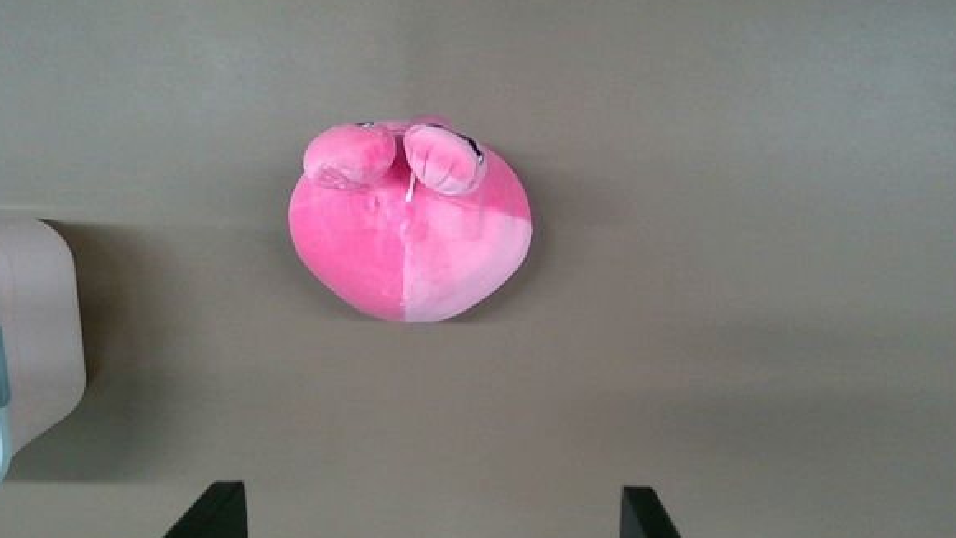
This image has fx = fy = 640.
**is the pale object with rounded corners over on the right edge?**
No, it's on the left edge of the picture.

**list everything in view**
A soft pink toy, part of a whitish object with light blue edging, and two dark gripper fingers.

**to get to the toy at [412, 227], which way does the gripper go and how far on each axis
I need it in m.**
0.035 m to the left / 0.057 m up / 0.278 m forward.

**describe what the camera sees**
A pink plush toy sits on a plain grey-beige surface, with a pale rounded object partly in view at the left edge and two dark gripper tips at the bottom.

